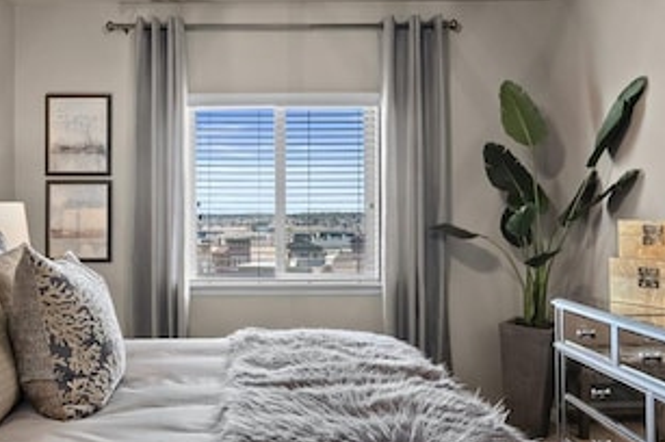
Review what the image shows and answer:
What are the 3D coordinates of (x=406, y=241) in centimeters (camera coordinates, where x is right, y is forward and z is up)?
(42, 414, -12)

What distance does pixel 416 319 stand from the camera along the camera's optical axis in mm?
4126

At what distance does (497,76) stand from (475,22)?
36cm

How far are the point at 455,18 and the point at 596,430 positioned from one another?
2.59 metres

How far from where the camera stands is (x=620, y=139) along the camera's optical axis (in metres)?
3.55

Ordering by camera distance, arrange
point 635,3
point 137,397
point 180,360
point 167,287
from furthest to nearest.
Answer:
point 167,287
point 635,3
point 180,360
point 137,397

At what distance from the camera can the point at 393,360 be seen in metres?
2.10

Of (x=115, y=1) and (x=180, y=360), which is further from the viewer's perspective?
(x=115, y=1)

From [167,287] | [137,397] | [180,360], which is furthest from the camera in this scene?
[167,287]

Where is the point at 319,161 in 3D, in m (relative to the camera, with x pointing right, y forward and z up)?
(-0.09, 4.33, 0.38)

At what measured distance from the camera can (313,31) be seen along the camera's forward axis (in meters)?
4.20

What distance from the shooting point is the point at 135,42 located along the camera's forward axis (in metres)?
4.04

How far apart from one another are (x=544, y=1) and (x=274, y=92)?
1.75 m

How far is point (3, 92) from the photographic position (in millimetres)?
3886

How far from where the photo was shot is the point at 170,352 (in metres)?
2.34

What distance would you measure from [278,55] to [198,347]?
7.55ft

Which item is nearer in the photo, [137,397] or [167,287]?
[137,397]

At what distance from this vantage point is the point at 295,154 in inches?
170

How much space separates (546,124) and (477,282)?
104cm

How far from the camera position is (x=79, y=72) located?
4.10 meters

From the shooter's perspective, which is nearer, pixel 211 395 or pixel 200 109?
pixel 211 395

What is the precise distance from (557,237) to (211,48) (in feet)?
7.78

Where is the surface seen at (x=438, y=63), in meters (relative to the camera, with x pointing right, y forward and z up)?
(0.62, 4.18, 0.94)
